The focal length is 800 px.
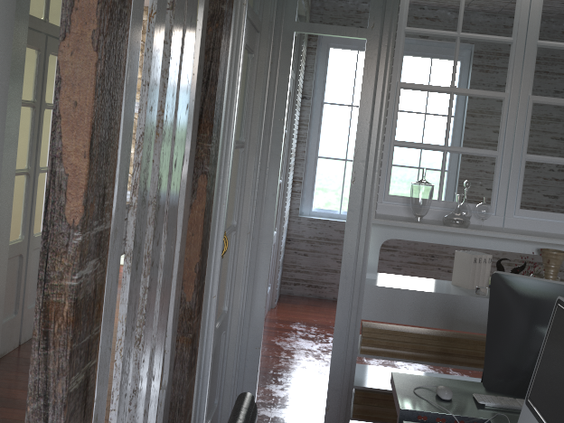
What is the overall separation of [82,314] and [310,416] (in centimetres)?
344

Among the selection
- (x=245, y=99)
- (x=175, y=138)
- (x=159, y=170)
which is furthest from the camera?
(x=245, y=99)

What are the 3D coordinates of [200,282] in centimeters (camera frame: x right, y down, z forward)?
(-27, 24, 270)

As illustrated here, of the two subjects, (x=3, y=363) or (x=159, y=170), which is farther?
(x=3, y=363)

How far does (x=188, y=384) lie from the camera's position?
106 inches

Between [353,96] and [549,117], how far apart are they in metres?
3.70

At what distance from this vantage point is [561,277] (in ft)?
25.9

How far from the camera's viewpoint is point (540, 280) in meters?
2.58

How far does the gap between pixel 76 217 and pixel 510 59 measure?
11.8 feet

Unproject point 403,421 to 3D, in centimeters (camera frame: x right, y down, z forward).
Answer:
(38, 66, 255)

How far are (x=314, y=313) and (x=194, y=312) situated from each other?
478cm

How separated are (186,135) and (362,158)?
184 cm

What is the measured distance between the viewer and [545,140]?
4.44 meters

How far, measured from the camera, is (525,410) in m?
2.31

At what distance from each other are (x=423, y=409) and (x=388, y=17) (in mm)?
2163

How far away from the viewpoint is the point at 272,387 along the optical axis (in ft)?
16.8

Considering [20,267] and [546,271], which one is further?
[20,267]

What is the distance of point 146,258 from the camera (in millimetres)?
2084

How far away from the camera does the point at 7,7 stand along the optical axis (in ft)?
5.47

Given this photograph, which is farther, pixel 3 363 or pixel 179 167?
pixel 3 363

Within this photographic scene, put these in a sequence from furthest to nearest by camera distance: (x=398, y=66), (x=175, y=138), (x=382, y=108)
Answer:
(x=398, y=66)
(x=382, y=108)
(x=175, y=138)

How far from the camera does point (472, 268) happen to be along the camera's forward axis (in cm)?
439

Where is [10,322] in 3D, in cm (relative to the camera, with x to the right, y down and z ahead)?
(-175, 71, 521)
